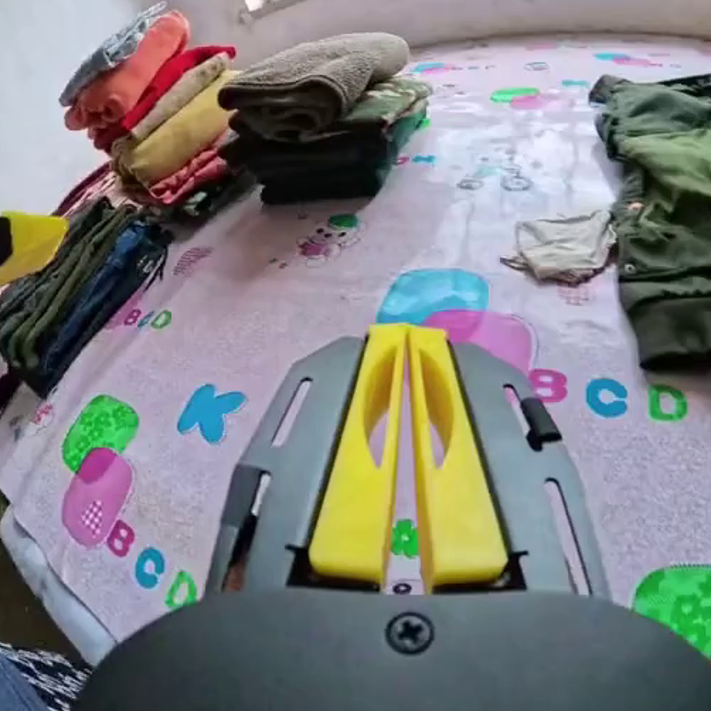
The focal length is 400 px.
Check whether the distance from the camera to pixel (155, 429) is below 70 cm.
Yes.

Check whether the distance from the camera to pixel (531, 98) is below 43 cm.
No.

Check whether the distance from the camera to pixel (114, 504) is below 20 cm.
No.

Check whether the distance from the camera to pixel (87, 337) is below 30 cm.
No.

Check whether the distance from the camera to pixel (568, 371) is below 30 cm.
No.

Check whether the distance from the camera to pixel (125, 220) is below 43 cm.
No.

